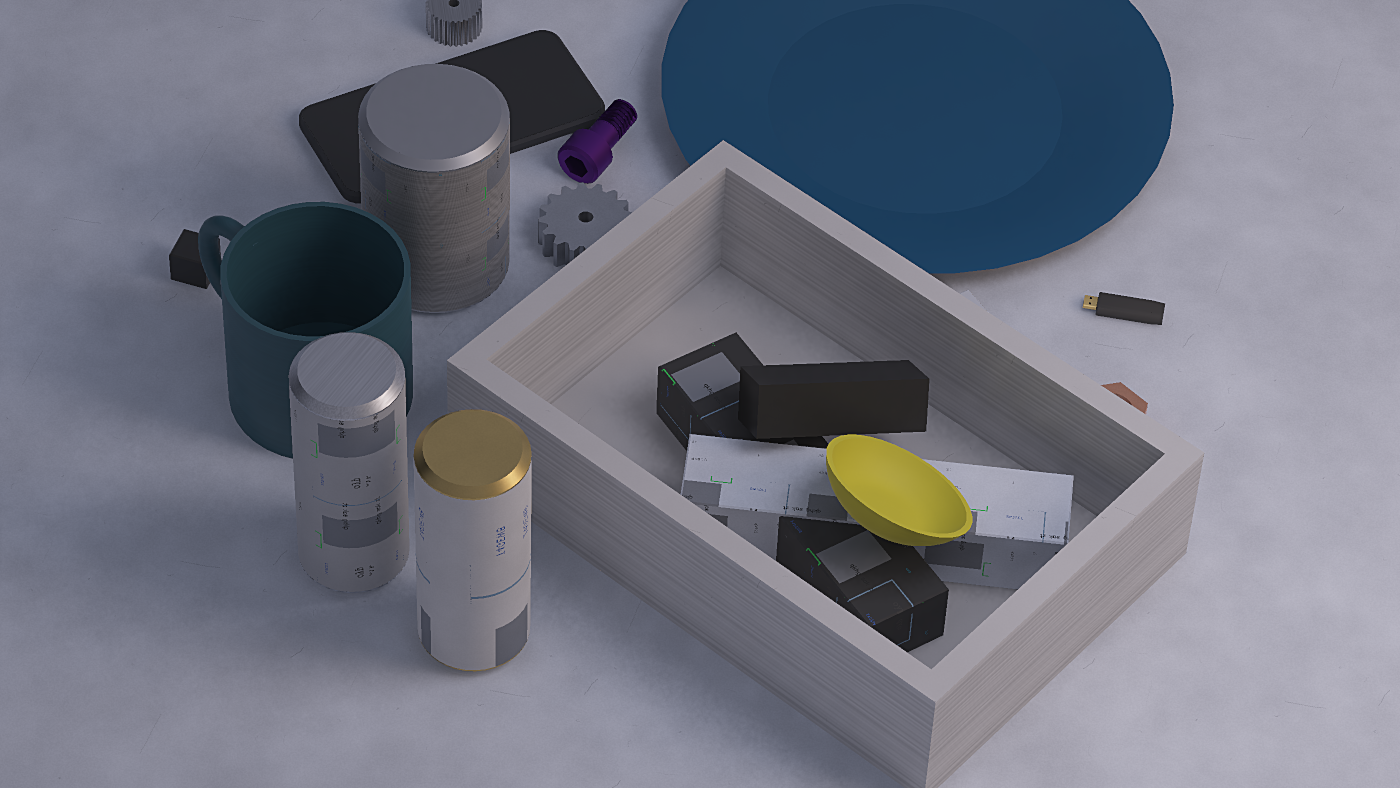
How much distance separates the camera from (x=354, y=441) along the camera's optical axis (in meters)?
2.029

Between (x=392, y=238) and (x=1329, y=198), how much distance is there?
0.502 meters

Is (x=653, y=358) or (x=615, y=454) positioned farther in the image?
(x=653, y=358)

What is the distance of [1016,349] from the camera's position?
213.3cm

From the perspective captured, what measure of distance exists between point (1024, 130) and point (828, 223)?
0.189m

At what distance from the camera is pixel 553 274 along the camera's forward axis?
7.403 ft

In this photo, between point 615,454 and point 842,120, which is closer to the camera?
point 615,454

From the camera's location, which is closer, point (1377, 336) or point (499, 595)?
point (499, 595)

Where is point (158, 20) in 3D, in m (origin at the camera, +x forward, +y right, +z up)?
(2.368, -0.288, 0.198)

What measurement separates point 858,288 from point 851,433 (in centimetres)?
9.2

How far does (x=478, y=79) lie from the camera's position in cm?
219.1

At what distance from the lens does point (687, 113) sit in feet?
7.581

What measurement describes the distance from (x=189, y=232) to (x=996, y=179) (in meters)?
0.416

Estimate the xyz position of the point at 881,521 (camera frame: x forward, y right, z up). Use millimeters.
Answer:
(2051, 84, -59)

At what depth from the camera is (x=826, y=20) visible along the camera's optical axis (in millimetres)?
2379

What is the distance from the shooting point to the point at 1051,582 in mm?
2039

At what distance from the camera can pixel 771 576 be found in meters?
2.036
